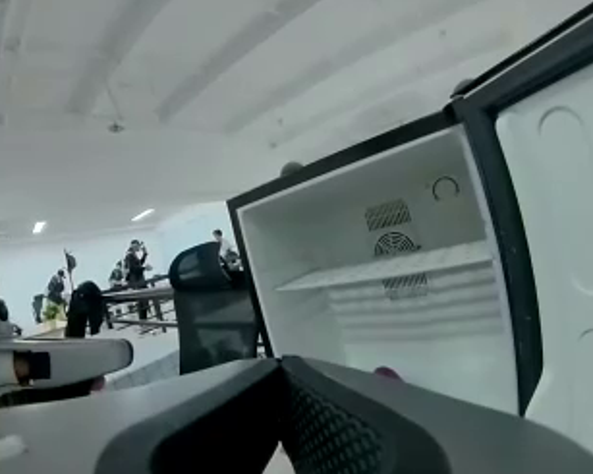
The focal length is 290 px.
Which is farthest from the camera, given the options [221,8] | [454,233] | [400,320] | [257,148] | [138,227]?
[257,148]

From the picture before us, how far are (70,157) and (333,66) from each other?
4.165 meters

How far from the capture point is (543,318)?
21.6 cm

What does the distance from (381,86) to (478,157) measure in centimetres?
481.3

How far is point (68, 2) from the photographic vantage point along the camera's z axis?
1.787 meters

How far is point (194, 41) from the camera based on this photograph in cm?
293.5

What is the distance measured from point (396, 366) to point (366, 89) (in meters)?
4.719

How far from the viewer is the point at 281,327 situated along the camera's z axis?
52.9cm

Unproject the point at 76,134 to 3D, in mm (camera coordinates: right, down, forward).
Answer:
(-3223, -1482, 3492)

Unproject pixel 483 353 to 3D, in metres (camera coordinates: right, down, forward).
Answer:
(0.358, 0.223, 0.490)

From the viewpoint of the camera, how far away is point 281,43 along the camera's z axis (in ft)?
10.868

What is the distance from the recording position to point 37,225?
11.946ft

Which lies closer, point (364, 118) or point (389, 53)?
point (389, 53)

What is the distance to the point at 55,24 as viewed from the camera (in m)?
1.924

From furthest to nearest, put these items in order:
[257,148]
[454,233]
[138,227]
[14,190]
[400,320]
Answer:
[257,148], [138,227], [14,190], [400,320], [454,233]

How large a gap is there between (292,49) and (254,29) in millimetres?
636

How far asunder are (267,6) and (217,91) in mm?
1561

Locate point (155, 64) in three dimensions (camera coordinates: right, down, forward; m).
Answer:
(-1.765, -2.159, 3.097)

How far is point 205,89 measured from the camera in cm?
383.0

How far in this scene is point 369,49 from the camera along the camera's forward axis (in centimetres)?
362.5

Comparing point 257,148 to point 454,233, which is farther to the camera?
point 257,148

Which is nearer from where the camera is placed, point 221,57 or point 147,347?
point 147,347

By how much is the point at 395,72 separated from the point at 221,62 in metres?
2.600
